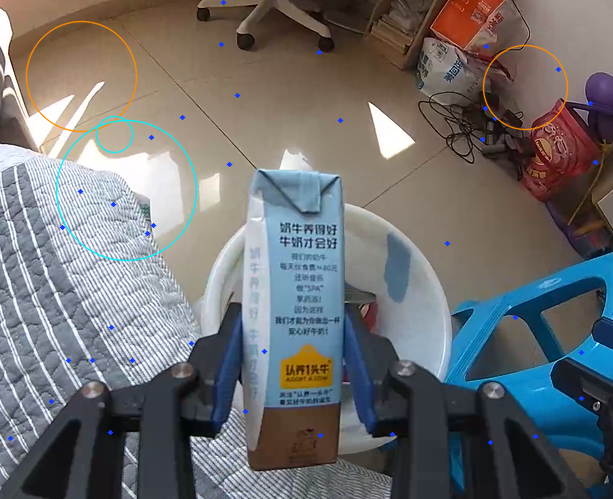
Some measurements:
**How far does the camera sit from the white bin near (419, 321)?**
Approx. 25.1 cm

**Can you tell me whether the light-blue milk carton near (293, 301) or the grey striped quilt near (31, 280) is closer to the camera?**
The light-blue milk carton

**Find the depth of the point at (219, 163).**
Approx. 62.2 cm

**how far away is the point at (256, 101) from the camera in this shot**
Approx. 74.6 cm

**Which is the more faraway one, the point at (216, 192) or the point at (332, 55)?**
The point at (332, 55)

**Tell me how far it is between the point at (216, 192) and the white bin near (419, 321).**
Approx. 47.1 cm

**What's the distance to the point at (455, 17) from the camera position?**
Approx. 79.9 cm

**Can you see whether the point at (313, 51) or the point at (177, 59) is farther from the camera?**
The point at (313, 51)

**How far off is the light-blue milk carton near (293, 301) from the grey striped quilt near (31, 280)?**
Approx. 23.3 cm

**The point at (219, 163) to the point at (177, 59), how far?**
Approx. 48.8 cm

